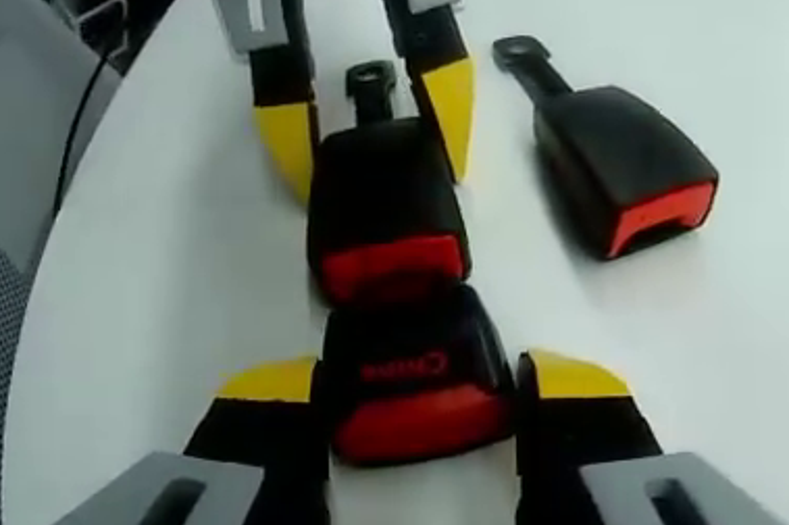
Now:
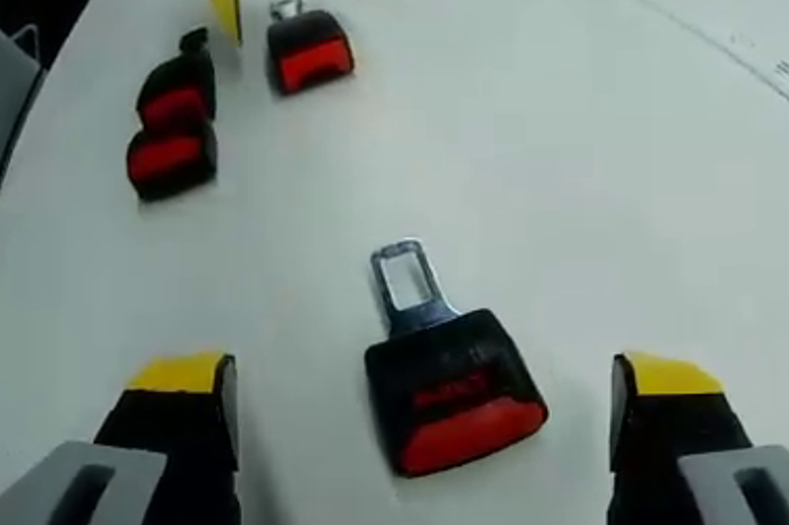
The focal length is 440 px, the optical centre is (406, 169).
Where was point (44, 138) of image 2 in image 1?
[106, 206]
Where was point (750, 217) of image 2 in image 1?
out of view
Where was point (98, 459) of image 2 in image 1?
on the gripper
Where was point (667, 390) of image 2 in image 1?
on the gripper
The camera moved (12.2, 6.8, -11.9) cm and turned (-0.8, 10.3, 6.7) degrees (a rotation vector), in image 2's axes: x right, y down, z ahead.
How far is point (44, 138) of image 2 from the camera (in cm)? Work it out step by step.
Same point in image 1: (106, 206)
Lens distortion: too large to triangulate
Depth by eye ~ 29.6 cm
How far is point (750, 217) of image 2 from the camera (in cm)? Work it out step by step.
Same point in image 1: out of view, so can't triangulate
Depth by eye ~ 17.4 cm
